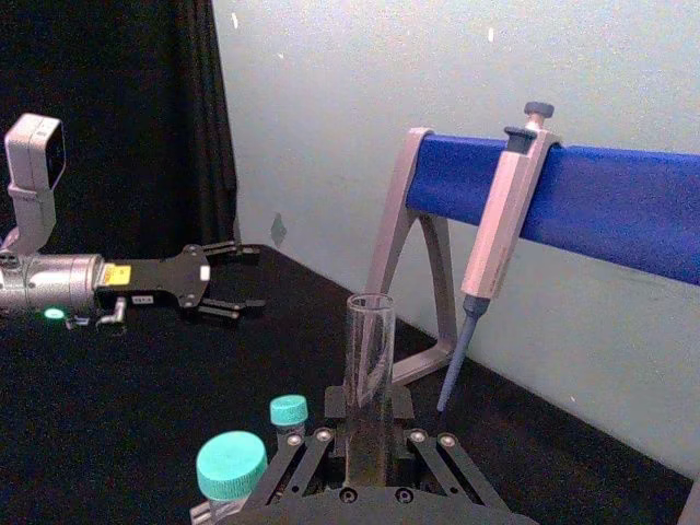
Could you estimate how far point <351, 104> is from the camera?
62 centimetres
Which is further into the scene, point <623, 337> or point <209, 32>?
point <209, 32>
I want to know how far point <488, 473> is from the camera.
36 centimetres
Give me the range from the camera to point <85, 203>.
88 centimetres
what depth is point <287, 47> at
73 centimetres
